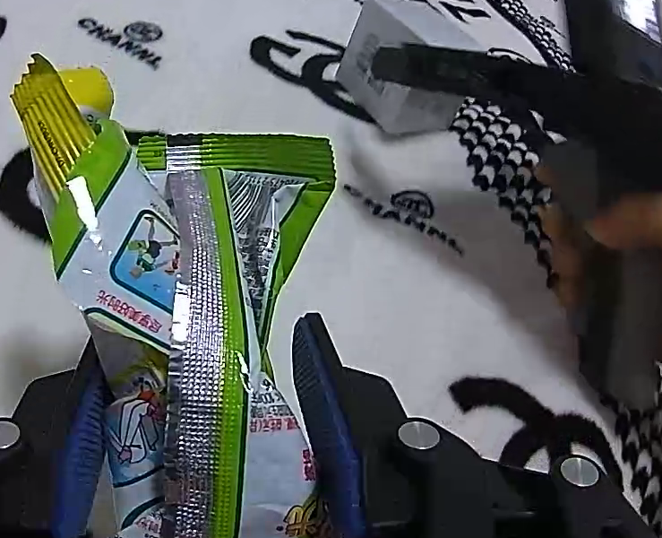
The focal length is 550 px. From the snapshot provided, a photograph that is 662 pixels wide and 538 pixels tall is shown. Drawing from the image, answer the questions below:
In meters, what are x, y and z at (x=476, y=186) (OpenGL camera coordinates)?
(0.088, 0.046, -0.320)

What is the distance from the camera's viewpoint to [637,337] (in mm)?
216

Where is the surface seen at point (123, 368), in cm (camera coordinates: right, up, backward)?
(-3.7, -1.9, -9.4)

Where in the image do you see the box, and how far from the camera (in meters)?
(420,110), 0.322 meters

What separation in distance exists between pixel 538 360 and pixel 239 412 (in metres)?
0.19

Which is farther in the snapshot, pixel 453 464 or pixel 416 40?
pixel 416 40

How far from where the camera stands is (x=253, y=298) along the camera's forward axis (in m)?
0.10

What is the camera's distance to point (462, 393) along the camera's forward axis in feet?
0.71

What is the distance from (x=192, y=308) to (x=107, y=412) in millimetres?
27

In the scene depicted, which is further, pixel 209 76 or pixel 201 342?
pixel 209 76

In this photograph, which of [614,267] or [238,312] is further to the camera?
[614,267]

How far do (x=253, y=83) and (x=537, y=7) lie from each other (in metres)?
0.59

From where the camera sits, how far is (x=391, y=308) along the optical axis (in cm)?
23.2

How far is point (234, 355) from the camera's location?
96 millimetres

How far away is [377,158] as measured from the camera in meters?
0.30

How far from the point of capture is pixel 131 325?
0.291ft

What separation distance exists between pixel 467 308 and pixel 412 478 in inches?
7.01

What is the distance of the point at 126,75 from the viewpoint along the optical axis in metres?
0.28
